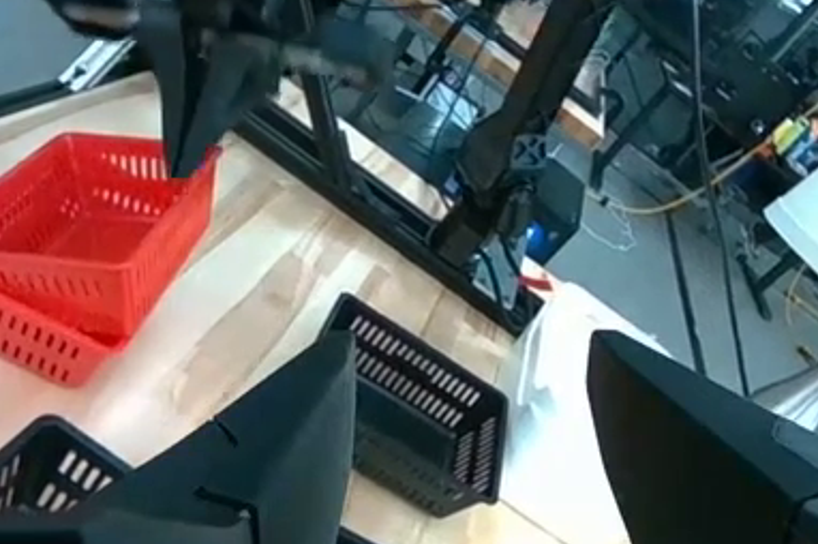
The horizontal and vertical correction to target the black basket located at (431,412) is 0.5 cm to the left and 24.9 cm down.
The estimated depth of the black basket located at (431,412) from the camera is 54.3 cm.
